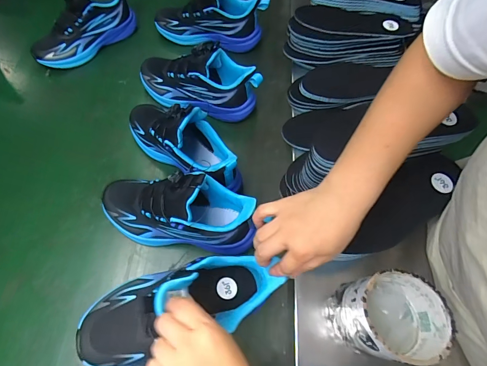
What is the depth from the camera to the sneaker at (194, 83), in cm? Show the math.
Edge pixels: (140, 65), (256, 95)
True span across the line of sight ≈ 21.9 cm
Apparent span = √((256 − 140)² + (95 − 65)²) = 120 px
Focal length ≈ 310 px
Distance = focal length × true span / apparent span = 310 × 21.9 / 120 = 56.6 cm
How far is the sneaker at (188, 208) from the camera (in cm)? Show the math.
Edge pixels: (101, 202), (251, 218)
True span across the line of sight ≈ 21.5 cm
Apparent span = √((251 − 101)² + (218 − 202)²) = 151 px
Distance = focal length × true span / apparent span = 310 × 21.5 / 151 = 44.1 cm
